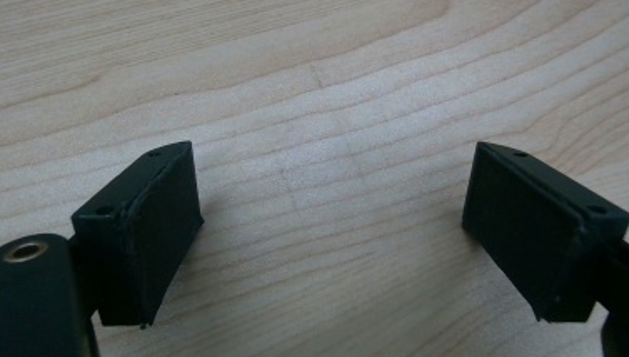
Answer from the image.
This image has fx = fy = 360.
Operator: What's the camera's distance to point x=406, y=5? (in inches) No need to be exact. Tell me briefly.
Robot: The range from the camera to point x=406, y=5 is 6 inches.
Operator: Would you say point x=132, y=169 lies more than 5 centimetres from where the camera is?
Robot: Yes.
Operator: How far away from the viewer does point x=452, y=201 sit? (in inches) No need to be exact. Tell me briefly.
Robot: In camera coordinates, point x=452, y=201 has a depth of 4 inches.
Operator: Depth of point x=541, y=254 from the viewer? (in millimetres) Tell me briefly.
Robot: Point x=541, y=254 lies at roughly 74 millimetres from the camera.
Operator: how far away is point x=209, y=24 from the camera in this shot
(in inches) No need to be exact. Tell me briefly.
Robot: Point x=209, y=24 has a depth from the camera of 5 inches.
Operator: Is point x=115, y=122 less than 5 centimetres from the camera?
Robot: No.
